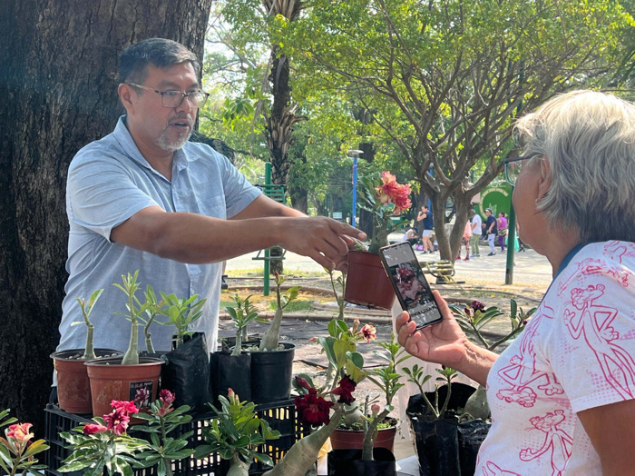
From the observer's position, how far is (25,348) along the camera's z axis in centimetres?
340

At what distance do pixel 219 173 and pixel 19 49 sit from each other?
4.20 ft

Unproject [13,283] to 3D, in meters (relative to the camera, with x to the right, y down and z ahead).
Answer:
(-1.48, 0.22, 3.38)

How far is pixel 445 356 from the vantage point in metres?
2.08

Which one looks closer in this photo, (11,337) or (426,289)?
(426,289)

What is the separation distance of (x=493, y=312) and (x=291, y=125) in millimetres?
12538

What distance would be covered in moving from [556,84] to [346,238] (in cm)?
1560

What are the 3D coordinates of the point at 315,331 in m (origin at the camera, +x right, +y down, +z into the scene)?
(-0.03, 1.24, 9.27)

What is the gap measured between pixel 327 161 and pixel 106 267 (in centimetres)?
3505

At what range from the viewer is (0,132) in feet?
11.2

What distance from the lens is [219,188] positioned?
9.96 feet

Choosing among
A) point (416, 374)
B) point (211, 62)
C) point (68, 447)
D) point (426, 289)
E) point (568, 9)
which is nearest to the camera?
point (68, 447)

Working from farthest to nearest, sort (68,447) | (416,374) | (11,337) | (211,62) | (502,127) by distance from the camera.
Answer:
(211,62), (502,127), (11,337), (416,374), (68,447)

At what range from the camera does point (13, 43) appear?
11.3 feet

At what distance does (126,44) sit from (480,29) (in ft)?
34.7

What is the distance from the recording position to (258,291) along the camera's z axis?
1386 centimetres

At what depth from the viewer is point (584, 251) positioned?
149cm

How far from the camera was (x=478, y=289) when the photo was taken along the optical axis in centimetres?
1412

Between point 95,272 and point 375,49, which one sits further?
point 375,49

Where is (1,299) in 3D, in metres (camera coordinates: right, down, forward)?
(-1.53, 0.30, 3.36)

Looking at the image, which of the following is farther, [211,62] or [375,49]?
[211,62]

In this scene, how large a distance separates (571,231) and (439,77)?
14322mm

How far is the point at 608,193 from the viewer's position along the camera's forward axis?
1.51 meters
